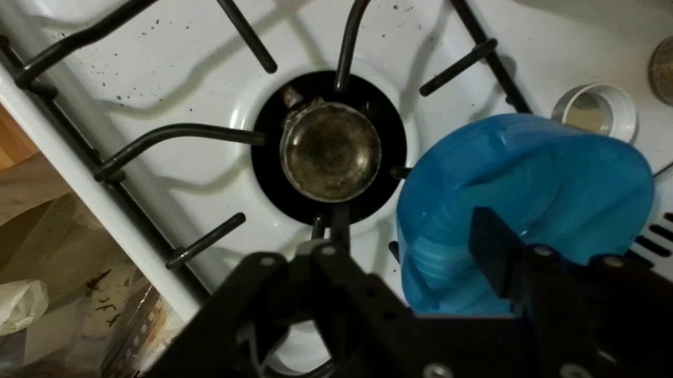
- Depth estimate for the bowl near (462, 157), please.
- ~16.0 cm
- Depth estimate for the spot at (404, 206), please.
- ~18.2 cm
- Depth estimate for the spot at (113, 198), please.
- ~22.3 cm
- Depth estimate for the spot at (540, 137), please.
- ~14.6 cm
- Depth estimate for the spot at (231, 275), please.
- ~10.8 cm
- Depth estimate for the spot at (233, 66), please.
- ~24.0 cm
